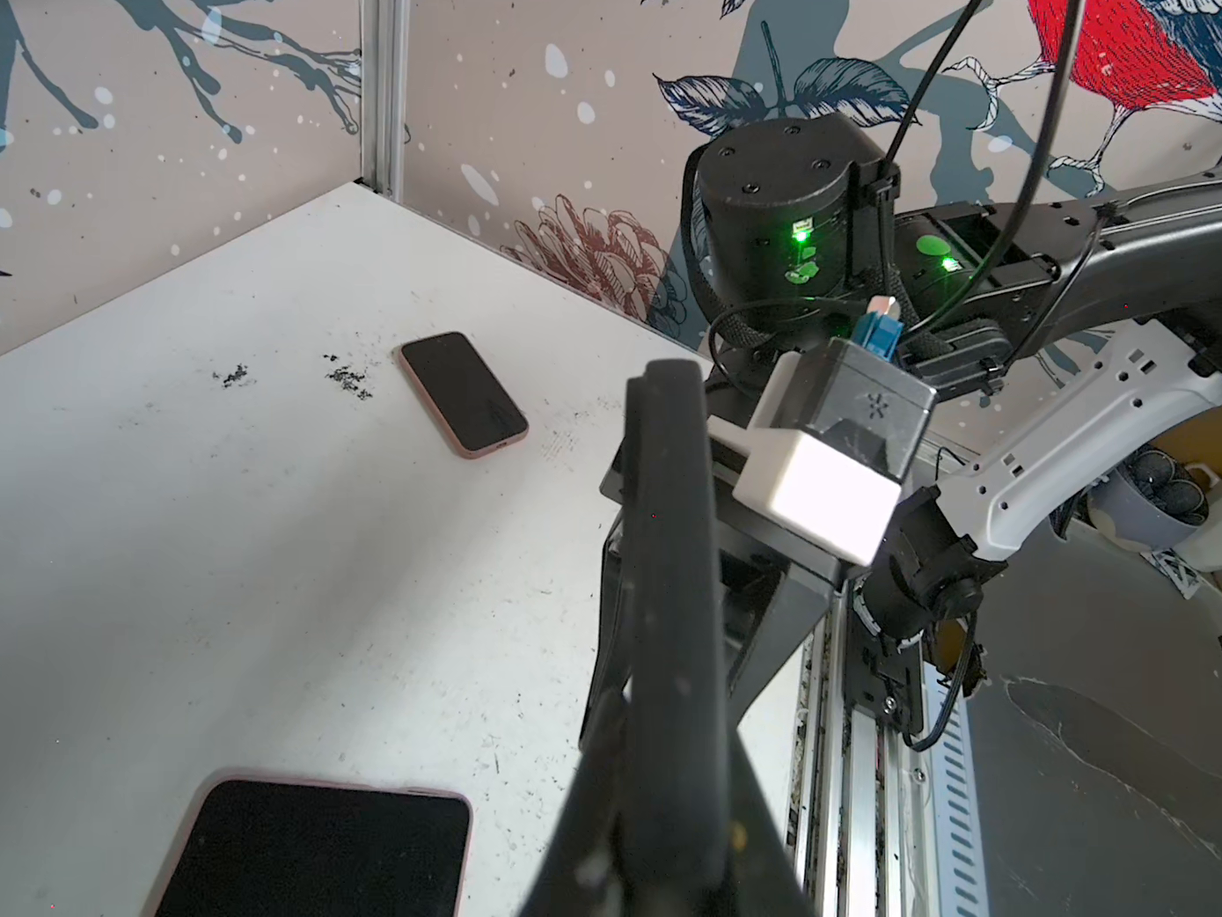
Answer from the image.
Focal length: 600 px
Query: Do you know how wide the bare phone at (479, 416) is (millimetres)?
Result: 74
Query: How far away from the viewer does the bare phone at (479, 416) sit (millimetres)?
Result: 584
